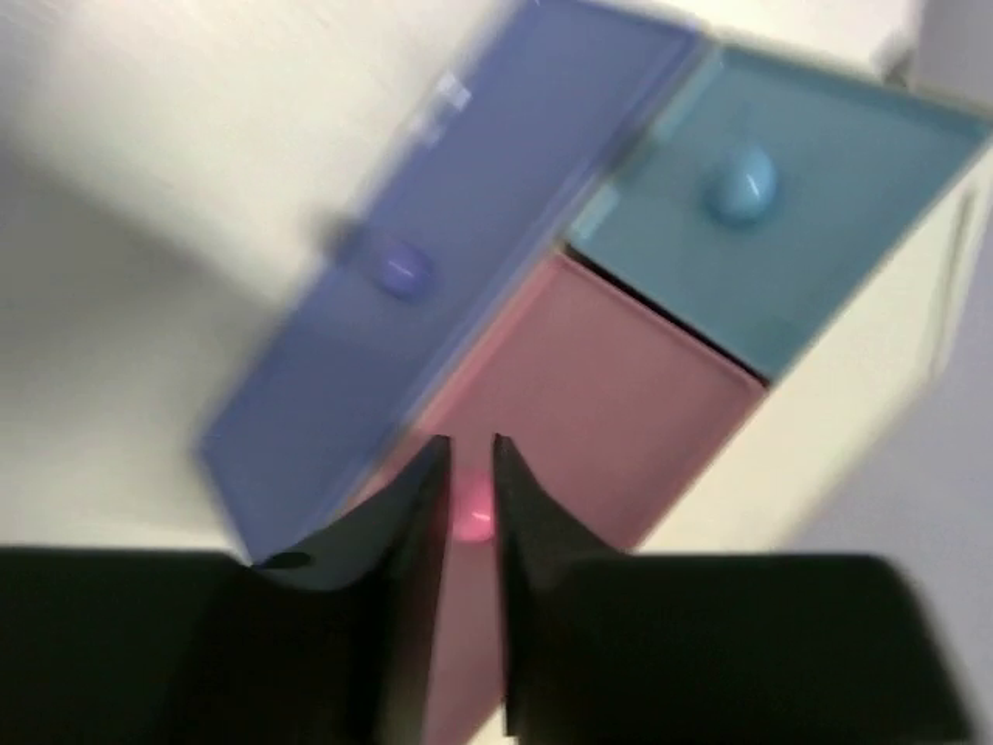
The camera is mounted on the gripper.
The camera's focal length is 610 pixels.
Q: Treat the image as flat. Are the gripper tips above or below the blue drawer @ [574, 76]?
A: below
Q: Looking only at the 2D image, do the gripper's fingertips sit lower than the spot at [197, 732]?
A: no
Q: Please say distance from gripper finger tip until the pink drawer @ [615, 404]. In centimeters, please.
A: roughly 4.3 centimetres
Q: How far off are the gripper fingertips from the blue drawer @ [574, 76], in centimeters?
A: roughly 13.0 centimetres
